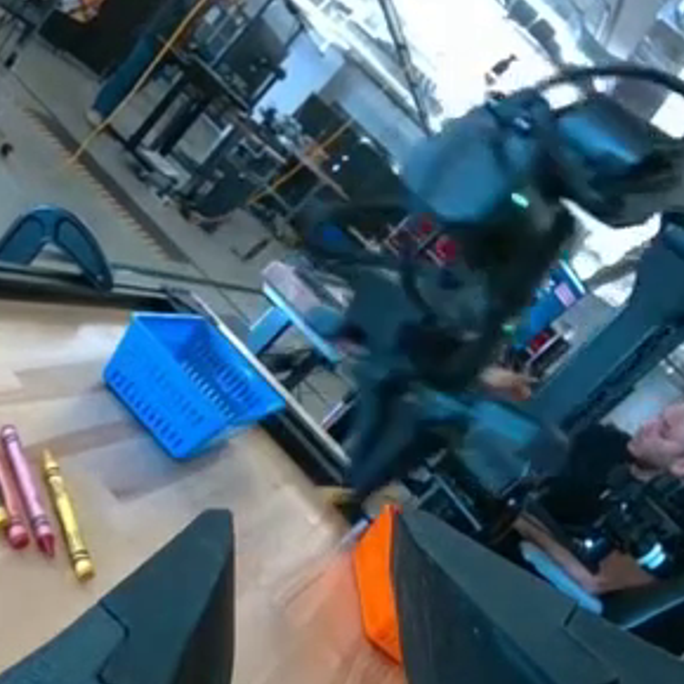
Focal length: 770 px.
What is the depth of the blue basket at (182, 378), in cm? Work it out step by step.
True size ≈ 10.7 cm
Edges: (132, 320), (231, 431)
Apparent size = sqrt((231 - 132)^2 + (431 - 320)^2) = 149 px
Depth = focal length * true size / apparent size = 770 * 10.7 / 149 = 55.3 cm
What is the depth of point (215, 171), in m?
4.624
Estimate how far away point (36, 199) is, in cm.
364.8
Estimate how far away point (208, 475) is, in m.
0.593
